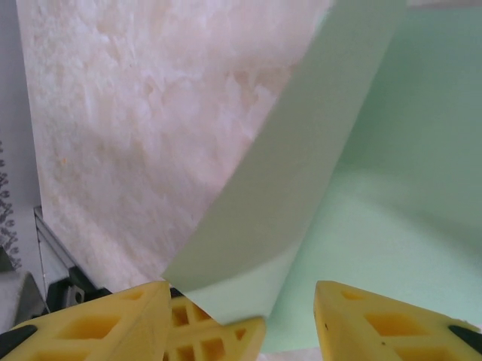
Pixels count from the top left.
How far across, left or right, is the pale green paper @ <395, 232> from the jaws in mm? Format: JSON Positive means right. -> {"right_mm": 61}
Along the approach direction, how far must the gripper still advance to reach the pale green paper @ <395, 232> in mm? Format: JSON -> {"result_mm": 28}
